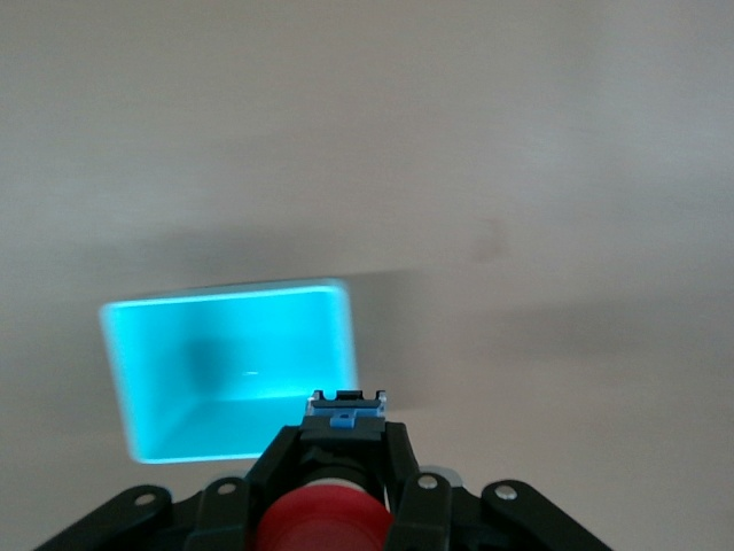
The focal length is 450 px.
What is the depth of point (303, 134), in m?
0.312
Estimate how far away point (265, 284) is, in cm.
33.1
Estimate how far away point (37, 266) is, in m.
0.339
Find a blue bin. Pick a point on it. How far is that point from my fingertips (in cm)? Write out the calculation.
Where the fingertips would meet: at (342, 448), depth ~ 16.4 cm
Blue bin: at (218, 366), depth ~ 35.0 cm
Ahead = object depth - fingertip depth = 35.0 - 16.4 = 18.6 cm
Right of the fingertips ~ -11.0 cm
Down from the fingertips ~ 0.6 cm
Total distance = sqrt(ahead**2 + right**2 + down**2) = sqrt(18.6**2 + (-11.0)**2 + 0.6**2) = 21.6 cm
